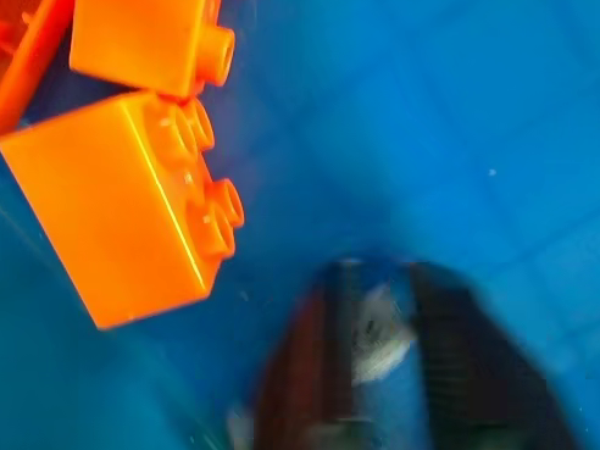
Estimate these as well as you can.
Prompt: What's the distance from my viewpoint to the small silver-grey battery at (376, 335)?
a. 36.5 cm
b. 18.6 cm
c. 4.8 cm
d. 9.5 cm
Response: d

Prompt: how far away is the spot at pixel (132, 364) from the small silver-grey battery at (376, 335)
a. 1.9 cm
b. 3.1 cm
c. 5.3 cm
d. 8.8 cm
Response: c

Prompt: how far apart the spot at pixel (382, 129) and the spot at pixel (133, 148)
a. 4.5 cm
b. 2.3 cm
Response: a

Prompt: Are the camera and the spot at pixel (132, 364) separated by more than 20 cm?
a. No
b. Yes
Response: a

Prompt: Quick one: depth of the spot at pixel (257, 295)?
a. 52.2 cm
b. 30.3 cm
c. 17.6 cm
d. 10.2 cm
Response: d

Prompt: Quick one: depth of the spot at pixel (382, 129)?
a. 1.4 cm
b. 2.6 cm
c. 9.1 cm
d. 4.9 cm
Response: c

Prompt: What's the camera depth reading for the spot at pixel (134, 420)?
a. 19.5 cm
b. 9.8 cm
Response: b

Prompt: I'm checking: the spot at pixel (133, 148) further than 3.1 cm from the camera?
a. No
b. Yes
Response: b

